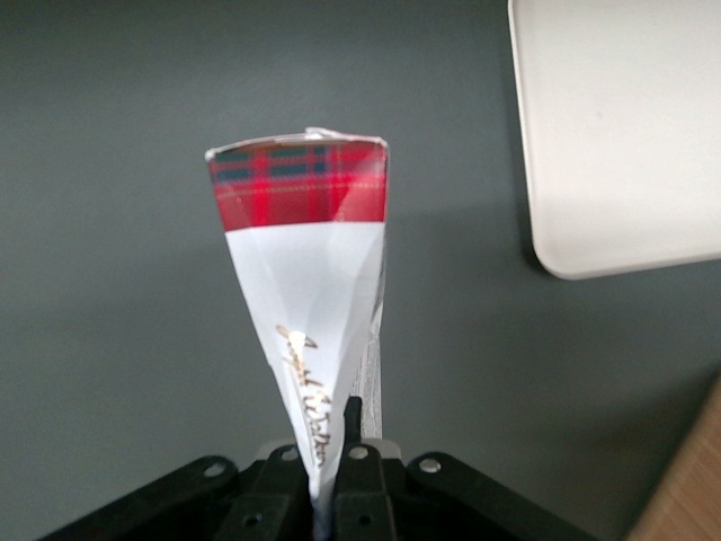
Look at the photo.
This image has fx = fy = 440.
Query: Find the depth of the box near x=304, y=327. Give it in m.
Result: 0.093m.
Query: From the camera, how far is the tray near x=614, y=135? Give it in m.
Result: 0.378m.
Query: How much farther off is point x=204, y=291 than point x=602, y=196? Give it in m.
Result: 0.059m.
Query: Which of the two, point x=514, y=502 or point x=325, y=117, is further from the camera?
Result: Point x=325, y=117.
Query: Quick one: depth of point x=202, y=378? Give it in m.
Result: 0.469m.
